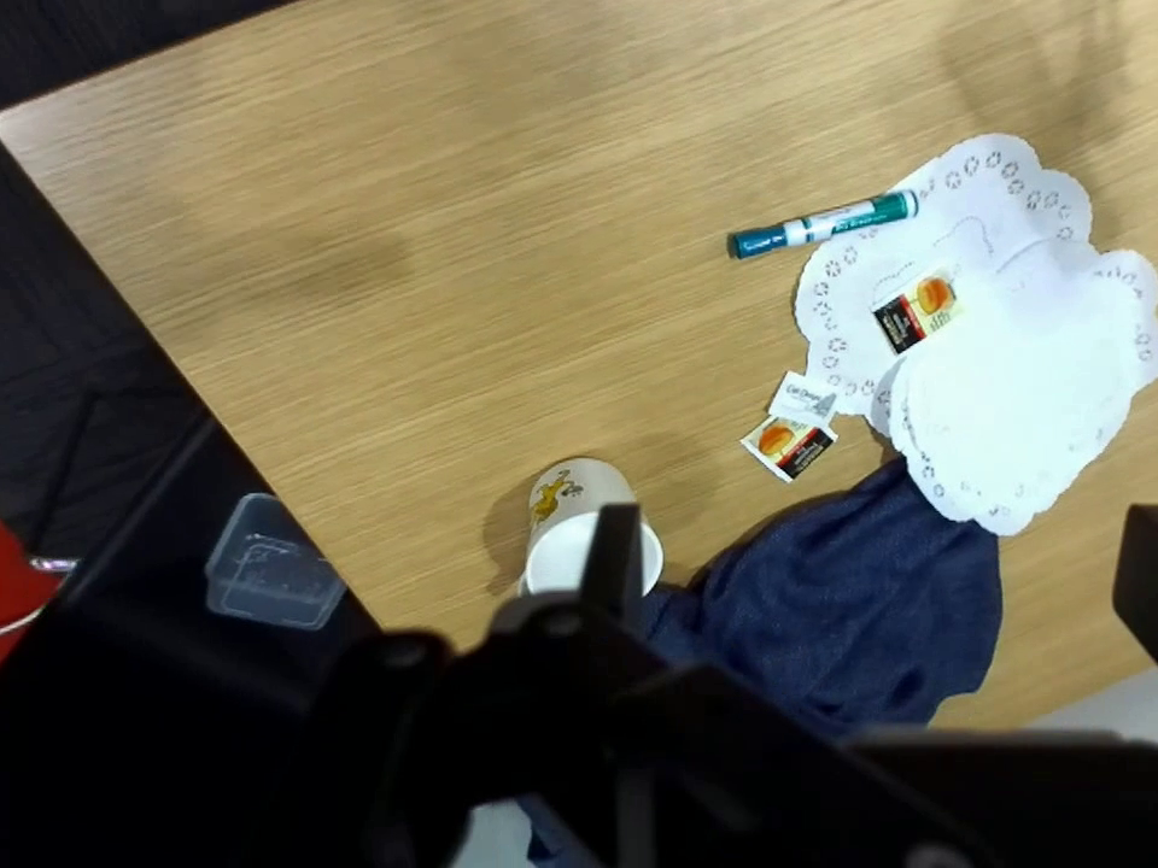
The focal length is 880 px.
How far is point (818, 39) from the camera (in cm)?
55.2
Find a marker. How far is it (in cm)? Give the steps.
Location: (824, 226)
Edges: (728, 250), (916, 200)
Span in pixels = √((916 - 728)² + (250 - 200)²) = 195 px
Physical span ≈ 13.4 cm
Depth = focal length · physical span / span in pixels = 880 · 13.4 / 195 = 60.5 cm
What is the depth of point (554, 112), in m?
0.535
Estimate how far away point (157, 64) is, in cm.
47.1
